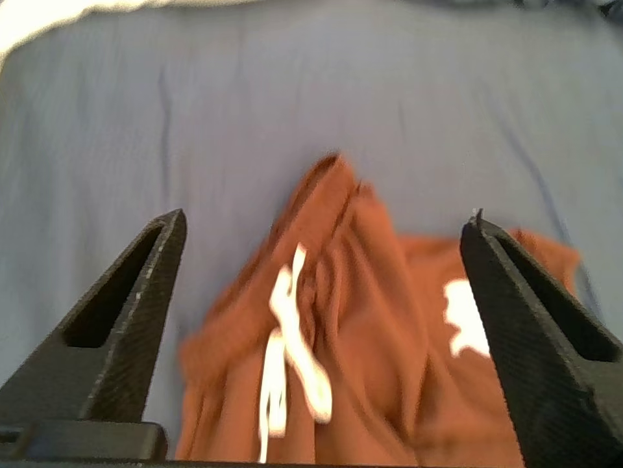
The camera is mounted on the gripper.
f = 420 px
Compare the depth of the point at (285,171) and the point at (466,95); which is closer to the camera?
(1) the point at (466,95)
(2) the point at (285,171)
(2)
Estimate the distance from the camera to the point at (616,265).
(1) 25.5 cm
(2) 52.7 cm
(2)
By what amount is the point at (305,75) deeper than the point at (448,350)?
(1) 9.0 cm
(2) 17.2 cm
(2)
